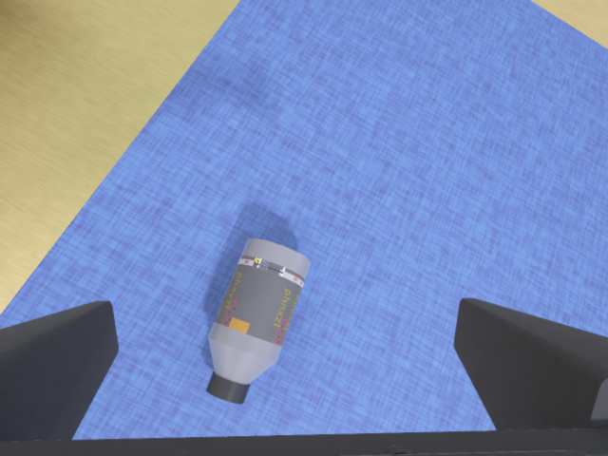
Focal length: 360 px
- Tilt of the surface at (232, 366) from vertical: 55°
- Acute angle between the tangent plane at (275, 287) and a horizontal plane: 11°
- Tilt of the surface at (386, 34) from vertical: 90°
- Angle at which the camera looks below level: 72°
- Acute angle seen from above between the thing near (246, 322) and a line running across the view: 71°
